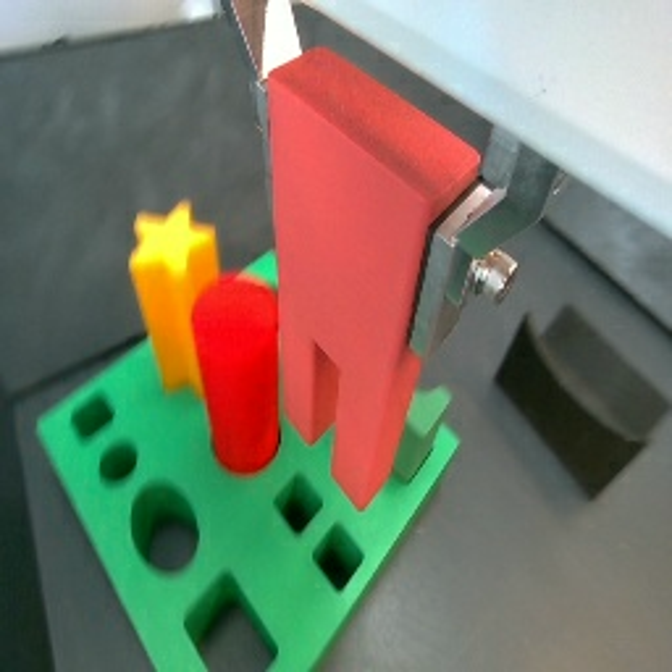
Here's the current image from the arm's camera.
<question>For the spot at pixel (492, 605) and the spot at pixel (366, 127), which is farther from the camera? Reply in plain English.</question>
<answer>The more distant is the spot at pixel (492, 605).</answer>
<question>For the spot at pixel (87, 30) and the spot at pixel (442, 195), which is farther from the camera? Reply in plain English.</question>
<answer>The more distant is the spot at pixel (87, 30).</answer>
<question>For the spot at pixel (371, 539) and the spot at pixel (578, 492), which is farther from the camera? Reply in plain English.</question>
<answer>The more distant is the spot at pixel (578, 492).</answer>
<question>If you measured straight from the spot at pixel (442, 195) to the spot at pixel (460, 497) with a ruler, what would you get? Reply in plain English.</question>
<answer>296 mm or so.</answer>
<question>How far is the spot at pixel (460, 497) from me, looking through this camera? Reply in plain English.</question>
<answer>358 mm.</answer>
